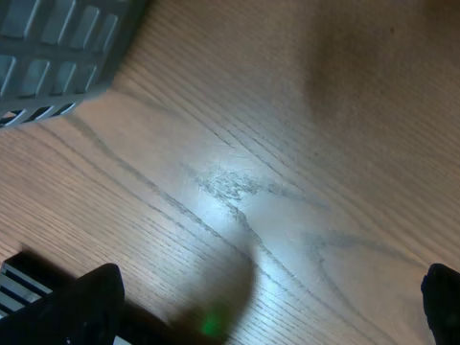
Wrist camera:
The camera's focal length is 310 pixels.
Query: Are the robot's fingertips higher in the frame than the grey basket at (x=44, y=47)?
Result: no
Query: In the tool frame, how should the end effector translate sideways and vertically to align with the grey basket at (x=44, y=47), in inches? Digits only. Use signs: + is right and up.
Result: [-4.5, 2.4]
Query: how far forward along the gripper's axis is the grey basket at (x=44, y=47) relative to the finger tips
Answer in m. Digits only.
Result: 0.099
